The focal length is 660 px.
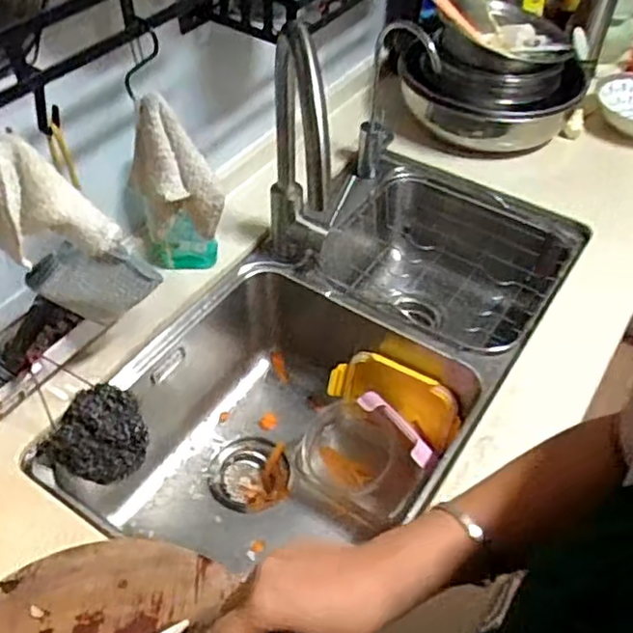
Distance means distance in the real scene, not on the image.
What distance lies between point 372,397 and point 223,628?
1.463 ft

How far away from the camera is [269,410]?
38.08 inches

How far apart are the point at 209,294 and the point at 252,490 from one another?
0.285m

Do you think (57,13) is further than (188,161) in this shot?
No

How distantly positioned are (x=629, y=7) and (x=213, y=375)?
37.11 inches

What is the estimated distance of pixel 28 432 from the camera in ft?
2.397

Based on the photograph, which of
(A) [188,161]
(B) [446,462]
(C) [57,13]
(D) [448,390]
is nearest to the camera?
(C) [57,13]

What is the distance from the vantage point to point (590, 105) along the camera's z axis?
3.640ft

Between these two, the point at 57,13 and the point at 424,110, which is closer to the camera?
the point at 57,13

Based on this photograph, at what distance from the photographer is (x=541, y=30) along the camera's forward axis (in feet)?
3.377

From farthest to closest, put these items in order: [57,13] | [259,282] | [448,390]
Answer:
[259,282] → [448,390] → [57,13]

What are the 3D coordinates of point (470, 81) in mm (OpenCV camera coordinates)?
(229, -350, 983)

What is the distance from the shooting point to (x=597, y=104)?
1.107 m

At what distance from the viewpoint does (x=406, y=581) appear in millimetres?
426

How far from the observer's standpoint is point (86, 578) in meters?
0.569

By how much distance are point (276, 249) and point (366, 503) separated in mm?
361

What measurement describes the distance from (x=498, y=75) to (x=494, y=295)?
32.6 centimetres

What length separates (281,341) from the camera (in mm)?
1024

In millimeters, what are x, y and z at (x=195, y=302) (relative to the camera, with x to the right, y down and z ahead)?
(-157, -18, 856)

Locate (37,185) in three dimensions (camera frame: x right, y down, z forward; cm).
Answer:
(-20.5, -9.6, 48.4)

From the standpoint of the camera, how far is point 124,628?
0.545 metres

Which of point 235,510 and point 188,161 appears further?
point 235,510

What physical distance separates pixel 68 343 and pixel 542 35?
2.722ft
